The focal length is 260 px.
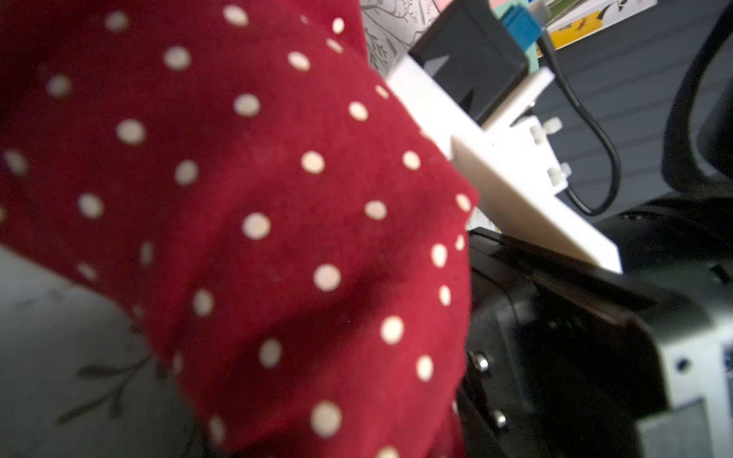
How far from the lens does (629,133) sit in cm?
49.2

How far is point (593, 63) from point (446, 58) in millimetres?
674

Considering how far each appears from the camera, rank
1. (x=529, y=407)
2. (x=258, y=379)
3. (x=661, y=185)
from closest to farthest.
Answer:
1. (x=258, y=379)
2. (x=529, y=407)
3. (x=661, y=185)

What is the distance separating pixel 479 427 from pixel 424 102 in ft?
0.275

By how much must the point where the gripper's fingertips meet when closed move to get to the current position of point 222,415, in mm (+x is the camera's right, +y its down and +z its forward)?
(-25, -20, -51)

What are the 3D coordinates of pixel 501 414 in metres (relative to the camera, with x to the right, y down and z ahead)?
(0.037, 0.047, 0.069)

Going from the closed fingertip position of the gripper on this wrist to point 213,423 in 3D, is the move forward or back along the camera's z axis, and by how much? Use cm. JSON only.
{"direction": "back", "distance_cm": 5.0}

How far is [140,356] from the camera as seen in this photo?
65 mm

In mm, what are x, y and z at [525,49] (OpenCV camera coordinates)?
(51, -54, 82)

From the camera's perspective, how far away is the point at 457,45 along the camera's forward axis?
0.249ft

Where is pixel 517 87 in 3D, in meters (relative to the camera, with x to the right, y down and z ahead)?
(0.046, -0.040, 0.079)

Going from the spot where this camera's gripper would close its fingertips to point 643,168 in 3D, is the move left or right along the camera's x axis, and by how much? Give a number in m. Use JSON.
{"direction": "right", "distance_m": 0.522}

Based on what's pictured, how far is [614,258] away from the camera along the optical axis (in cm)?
7.4

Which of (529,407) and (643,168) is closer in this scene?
(529,407)

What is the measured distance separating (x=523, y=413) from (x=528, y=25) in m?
0.107

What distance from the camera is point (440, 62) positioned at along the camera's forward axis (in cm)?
7.7

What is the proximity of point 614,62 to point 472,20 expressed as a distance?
0.669 meters

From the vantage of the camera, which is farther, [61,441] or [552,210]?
[552,210]

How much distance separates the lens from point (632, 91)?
487 millimetres

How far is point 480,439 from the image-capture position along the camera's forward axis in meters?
0.067

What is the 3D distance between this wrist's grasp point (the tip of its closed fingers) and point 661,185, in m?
0.669

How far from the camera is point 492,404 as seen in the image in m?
0.072

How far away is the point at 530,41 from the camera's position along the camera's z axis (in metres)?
0.083

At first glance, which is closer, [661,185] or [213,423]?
[213,423]

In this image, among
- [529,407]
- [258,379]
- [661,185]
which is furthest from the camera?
[661,185]

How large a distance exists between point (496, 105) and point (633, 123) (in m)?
0.641
